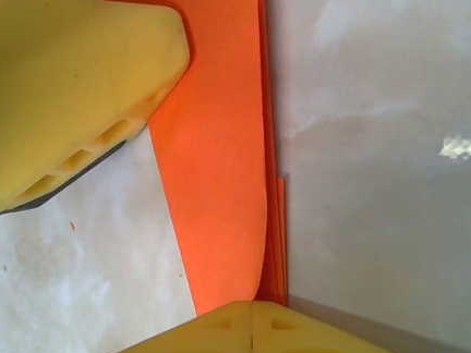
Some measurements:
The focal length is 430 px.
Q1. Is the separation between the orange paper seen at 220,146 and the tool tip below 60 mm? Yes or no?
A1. Yes

